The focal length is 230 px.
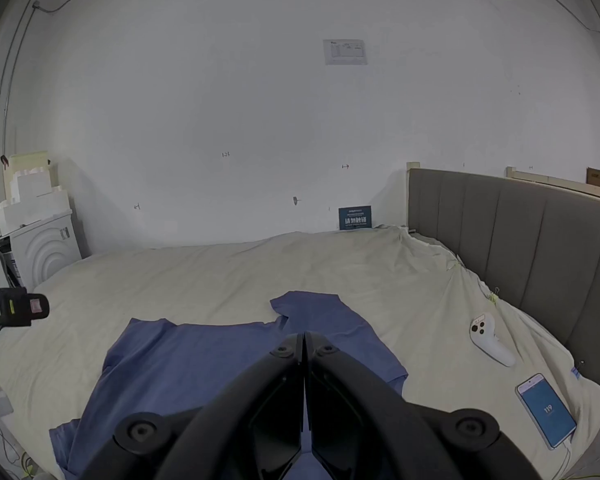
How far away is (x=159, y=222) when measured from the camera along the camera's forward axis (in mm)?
1229

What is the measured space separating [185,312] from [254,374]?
2.013 feet

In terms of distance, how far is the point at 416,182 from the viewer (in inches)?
37.69

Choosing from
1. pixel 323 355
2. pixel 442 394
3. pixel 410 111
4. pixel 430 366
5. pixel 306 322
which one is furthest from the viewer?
pixel 410 111

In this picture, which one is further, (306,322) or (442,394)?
(306,322)

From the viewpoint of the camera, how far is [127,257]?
106.6cm

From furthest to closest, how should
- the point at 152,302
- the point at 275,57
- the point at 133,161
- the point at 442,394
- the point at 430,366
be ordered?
the point at 133,161
the point at 275,57
the point at 152,302
the point at 430,366
the point at 442,394

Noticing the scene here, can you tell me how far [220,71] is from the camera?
0.969 meters

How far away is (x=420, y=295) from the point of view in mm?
534

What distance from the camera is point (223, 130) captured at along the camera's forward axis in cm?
107.6

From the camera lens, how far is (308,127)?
1072 millimetres

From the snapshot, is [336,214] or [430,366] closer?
[430,366]

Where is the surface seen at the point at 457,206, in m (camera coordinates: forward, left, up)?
(0.639, -0.516, 0.109)

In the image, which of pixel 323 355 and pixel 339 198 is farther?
pixel 339 198

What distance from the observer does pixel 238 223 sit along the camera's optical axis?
48.34 inches

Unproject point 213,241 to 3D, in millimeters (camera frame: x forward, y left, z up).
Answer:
(1259, 488, -8)

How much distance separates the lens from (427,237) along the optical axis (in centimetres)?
87.4

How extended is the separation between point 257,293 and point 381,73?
1.208 m

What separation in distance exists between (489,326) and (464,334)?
0.198ft

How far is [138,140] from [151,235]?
0.587m

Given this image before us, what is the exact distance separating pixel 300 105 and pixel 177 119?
2.212ft

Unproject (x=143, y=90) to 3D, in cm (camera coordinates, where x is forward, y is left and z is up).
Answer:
(97.8, 93.4, 87.0)

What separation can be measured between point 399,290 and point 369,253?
0.264 metres
